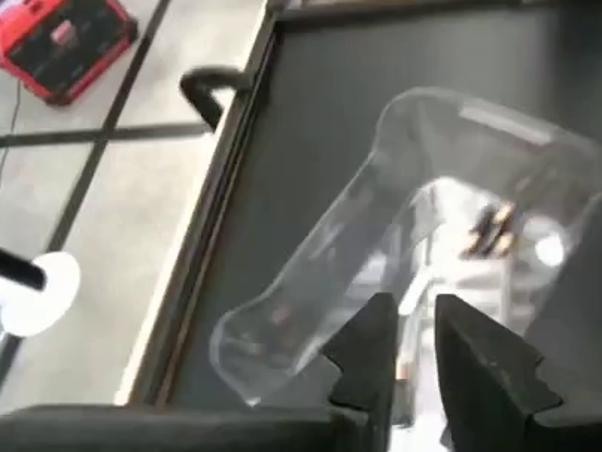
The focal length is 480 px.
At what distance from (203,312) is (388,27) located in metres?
0.373

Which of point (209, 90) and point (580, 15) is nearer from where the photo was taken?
point (580, 15)

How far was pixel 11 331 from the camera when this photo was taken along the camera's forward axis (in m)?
1.544

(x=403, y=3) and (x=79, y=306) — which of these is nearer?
(x=403, y=3)

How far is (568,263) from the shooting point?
0.353 meters

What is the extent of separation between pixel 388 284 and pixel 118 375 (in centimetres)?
111.5

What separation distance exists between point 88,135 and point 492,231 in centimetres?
175.1

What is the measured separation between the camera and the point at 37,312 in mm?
1536

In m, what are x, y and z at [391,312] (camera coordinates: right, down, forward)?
(0.017, 0.017, 0.091)

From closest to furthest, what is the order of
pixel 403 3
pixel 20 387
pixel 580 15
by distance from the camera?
pixel 580 15, pixel 403 3, pixel 20 387

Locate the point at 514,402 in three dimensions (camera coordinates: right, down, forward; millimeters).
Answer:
(27, 22, 57)

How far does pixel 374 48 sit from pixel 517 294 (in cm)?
32.7

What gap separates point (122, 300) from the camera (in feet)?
4.691

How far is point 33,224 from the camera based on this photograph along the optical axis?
5.640 ft

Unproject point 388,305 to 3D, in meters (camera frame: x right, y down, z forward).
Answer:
(0.018, 0.016, 0.095)

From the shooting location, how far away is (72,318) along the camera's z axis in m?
1.473

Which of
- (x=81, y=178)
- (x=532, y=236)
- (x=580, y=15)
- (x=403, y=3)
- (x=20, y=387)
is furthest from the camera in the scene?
(x=81, y=178)

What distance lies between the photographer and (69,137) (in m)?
1.874

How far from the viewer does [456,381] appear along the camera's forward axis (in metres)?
0.082

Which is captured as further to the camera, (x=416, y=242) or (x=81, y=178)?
(x=81, y=178)

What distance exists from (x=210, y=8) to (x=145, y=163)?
70.3 centimetres

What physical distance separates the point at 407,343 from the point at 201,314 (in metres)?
0.201

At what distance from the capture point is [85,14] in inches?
75.32
